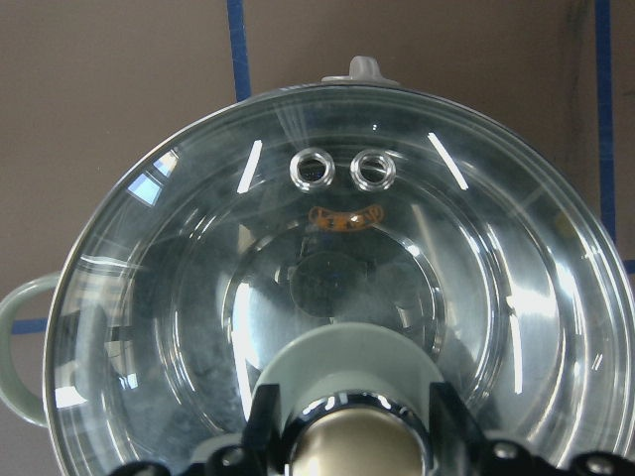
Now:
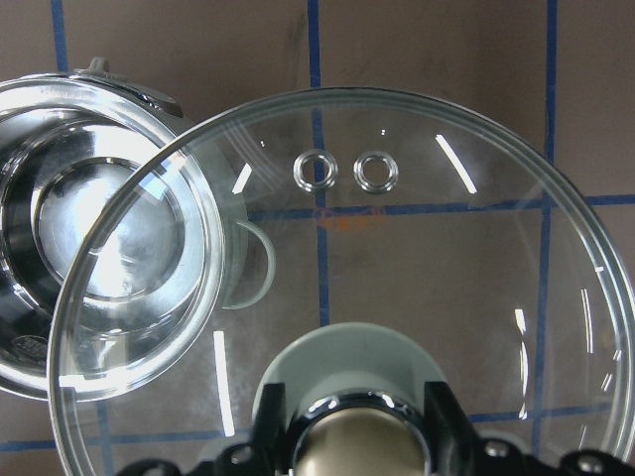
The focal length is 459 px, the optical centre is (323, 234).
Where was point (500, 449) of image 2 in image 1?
on the gripper
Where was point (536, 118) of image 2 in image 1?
out of view
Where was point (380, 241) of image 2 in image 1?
out of view
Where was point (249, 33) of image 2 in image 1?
[510, 16]
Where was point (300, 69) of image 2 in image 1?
[582, 65]
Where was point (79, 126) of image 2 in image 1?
hidden
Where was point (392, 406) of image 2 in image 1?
moved
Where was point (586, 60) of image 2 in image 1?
out of view
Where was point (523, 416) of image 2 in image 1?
out of view
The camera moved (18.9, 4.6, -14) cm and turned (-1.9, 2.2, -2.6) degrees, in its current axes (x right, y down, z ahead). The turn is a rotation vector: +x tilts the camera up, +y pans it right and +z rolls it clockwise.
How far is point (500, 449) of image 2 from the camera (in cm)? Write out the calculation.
Same point in image 1: it moves with the camera, so can't triangulate
Depth by eye ≈ 10.9 cm
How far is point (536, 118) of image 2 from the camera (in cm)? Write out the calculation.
Same point in image 1: out of view, so can't triangulate
Depth by eye ≈ 46.7 cm
